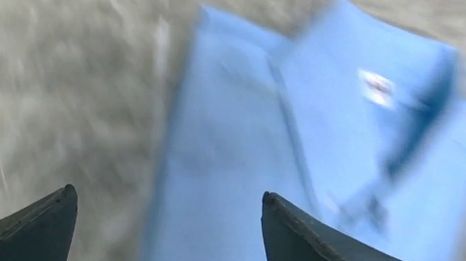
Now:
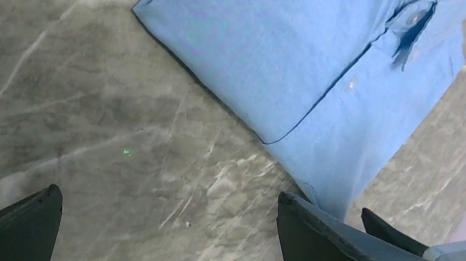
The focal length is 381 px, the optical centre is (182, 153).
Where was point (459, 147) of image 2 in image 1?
out of view
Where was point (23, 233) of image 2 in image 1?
on the gripper
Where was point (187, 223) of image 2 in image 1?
out of view
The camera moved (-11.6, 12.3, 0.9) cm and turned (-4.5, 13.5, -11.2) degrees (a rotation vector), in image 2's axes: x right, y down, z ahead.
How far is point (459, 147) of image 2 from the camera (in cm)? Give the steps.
Match in image 1: out of view, so can't triangulate
Depth: about 49.8 cm
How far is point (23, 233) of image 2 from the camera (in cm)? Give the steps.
Match in image 1: it moves with the camera, so can't triangulate
Depth: about 11.5 cm
